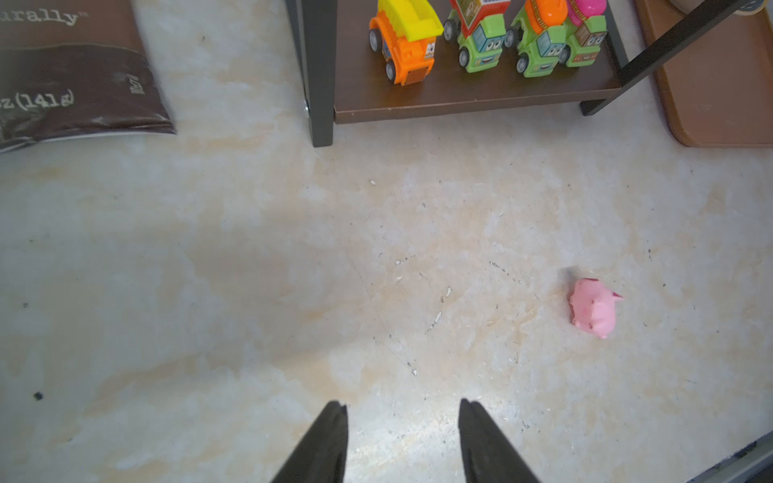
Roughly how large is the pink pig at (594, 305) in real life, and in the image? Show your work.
True size ~ 3.9 cm
Edges: (584, 331), (603, 285)
Apparent size = sqrt((603 - 584)**2 + (331 - 285)**2) = 50 px
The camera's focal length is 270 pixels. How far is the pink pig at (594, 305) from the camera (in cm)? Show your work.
Depth = focal length * true size / apparent size = 270 * 3.9 / 50 = 21.1 cm
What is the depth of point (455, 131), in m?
0.245
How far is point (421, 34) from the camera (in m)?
0.153
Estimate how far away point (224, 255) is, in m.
0.180
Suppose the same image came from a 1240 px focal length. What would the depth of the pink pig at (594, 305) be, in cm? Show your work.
Depth = focal length * true size / apparent size = 1240 * 3.9 / 50 = 96.7 cm
